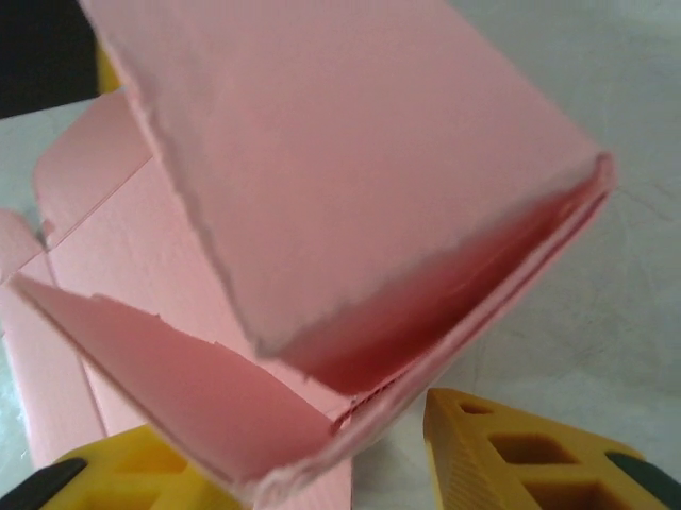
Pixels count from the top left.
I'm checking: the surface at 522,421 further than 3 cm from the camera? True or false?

true

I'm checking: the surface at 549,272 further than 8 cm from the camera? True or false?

true

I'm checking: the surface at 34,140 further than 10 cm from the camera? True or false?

true

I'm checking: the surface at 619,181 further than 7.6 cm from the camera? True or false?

true

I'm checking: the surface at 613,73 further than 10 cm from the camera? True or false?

true

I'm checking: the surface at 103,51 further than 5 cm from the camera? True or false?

true

